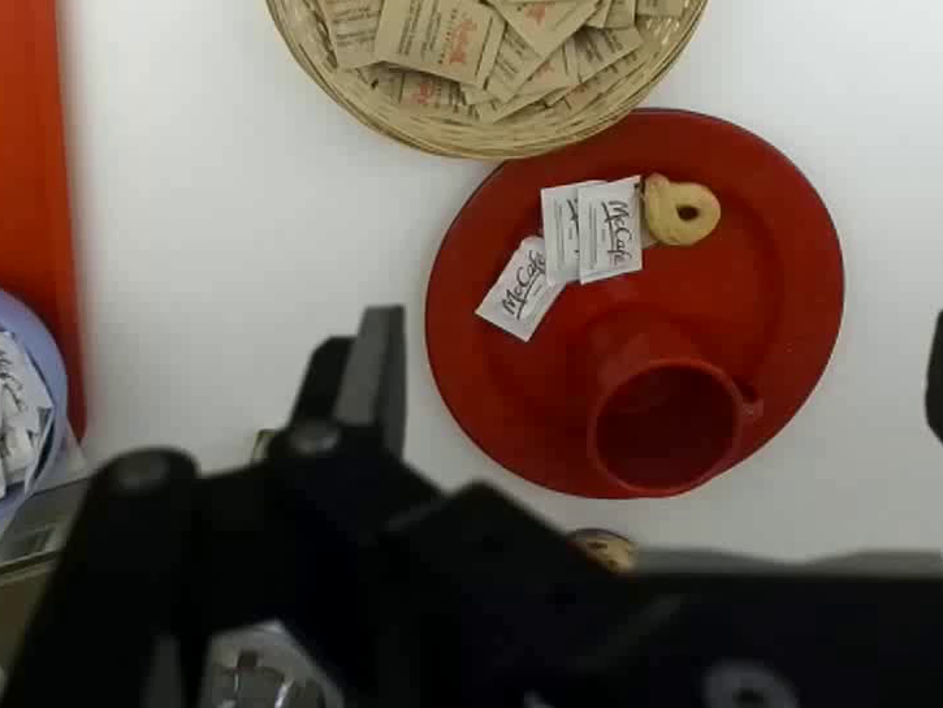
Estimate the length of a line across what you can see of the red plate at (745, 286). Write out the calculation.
Physical span ≈ 27.1 cm
Edges: (438, 386), (832, 229)
Span in the image = √((832 − 438)² + (386 − 229)²) = 424 px
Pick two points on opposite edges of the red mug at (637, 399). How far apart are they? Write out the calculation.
Physical span ≈ 11.2 cm
Edges: (581, 346), (716, 473)
Span in the image = √((716 − 581)² + (473 − 346)²) = 185 px
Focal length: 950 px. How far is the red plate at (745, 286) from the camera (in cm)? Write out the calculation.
Distance from the camera = focal length × physical span / span in the image = 950 × 27.1 / 424 = 60.7 cm
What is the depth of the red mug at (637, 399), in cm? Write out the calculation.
Distance from the camera = focal length × physical span / span in the image = 950 × 11.2 / 185 = 57.5 cm
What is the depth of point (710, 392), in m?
0.580
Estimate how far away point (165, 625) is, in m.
0.088
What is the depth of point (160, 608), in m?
0.089
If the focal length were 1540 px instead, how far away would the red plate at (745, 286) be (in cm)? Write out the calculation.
Distance from the camera = focal length × physical span / span in the image = 1540 × 27.1 / 424 = 98.4 cm
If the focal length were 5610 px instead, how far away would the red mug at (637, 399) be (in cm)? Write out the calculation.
Distance from the camera = focal length × physical span / span in the image = 5610 × 11.2 / 185 = 339.6 cm
